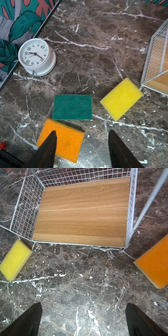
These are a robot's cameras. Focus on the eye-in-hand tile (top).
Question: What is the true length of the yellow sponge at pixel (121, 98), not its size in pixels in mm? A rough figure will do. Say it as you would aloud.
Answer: one hundred seventeen millimetres

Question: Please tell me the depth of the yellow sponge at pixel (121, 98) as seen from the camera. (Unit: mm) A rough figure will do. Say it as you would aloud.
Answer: two hundred eighty-three millimetres

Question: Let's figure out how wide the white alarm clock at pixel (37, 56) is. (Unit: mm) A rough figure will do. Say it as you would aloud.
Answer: one hundred one millimetres

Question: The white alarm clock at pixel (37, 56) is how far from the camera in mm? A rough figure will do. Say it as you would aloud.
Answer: three hundred five millimetres

